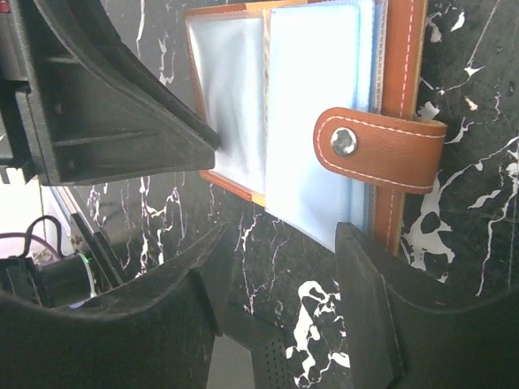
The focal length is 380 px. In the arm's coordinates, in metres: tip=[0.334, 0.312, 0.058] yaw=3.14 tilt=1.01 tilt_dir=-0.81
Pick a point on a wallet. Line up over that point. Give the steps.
Wallet: pixel (305, 64)
Going straight down, the gripper lands at: (309, 214)
Error right in the picture ≈ 0.000 m
Error up in the picture ≈ 0.062 m
Picture right, in the arm's axes = (cos(yaw), sin(yaw)) = (cos(3.14), sin(3.14)) = (-1.000, 0.002)
Picture up, in the arm's axes = (-sin(yaw), cos(yaw)) = (-0.002, -1.000)
Move = error right × picture right + error up × picture up = 0.000 × (-1.000, 0.002) + 0.062 × (-0.002, -1.000) = (0.000, -0.062) m
Target = tip + move = (0.334, 0.312) + (0.000, -0.062) = (0.334, 0.250) m
Length of the move = √(0.000² + (-0.062)²) = 0.062 m
Lined up before moving (within 0.02 m)? 0.062 ≥ 0.02, so no
